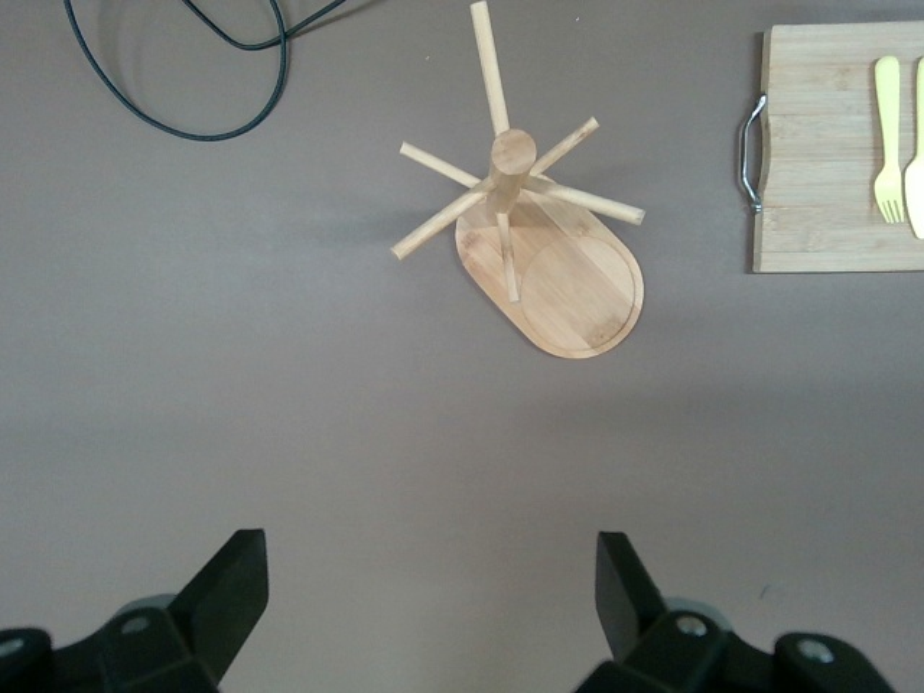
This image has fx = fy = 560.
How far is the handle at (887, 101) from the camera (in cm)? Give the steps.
True size ≈ 9.9 cm
Edge pixels: (887, 57), (887, 162)
Size in the image = 162 - 57 = 105 px
Depth = focal length * true size / size in the image = 560 * 9.9 / 105 = 52.8 cm
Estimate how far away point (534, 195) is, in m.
0.57
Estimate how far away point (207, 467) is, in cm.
62.4
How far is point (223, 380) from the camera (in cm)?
61.2
